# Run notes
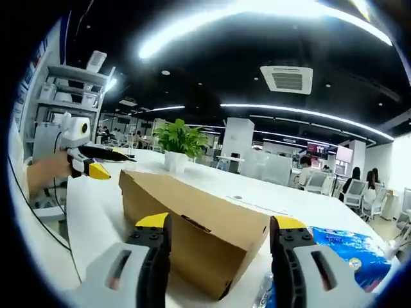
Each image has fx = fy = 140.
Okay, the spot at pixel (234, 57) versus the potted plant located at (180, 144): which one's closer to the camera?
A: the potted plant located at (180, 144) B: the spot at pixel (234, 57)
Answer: A
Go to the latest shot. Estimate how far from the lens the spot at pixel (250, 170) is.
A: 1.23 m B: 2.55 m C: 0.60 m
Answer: A
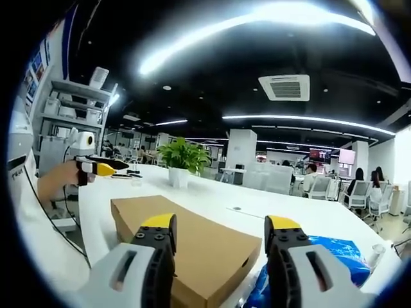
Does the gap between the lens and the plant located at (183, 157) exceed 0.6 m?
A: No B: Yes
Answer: B
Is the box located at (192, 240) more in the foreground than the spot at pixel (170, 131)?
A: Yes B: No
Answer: A
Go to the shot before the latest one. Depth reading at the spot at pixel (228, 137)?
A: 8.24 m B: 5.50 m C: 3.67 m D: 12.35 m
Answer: B
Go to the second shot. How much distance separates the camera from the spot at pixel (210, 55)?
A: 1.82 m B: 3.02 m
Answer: A
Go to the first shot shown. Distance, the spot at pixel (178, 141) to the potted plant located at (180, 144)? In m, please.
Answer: 0.02 m.
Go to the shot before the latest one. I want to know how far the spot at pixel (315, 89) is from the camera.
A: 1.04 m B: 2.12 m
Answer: B
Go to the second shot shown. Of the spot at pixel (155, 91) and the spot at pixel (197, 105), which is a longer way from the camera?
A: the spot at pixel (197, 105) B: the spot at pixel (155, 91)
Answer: A
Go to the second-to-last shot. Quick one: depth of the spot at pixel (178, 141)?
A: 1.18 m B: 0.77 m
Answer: B
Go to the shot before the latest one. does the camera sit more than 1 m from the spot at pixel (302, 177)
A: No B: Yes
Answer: B
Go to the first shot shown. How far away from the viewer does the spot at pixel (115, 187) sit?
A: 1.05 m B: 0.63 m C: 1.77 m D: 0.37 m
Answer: D
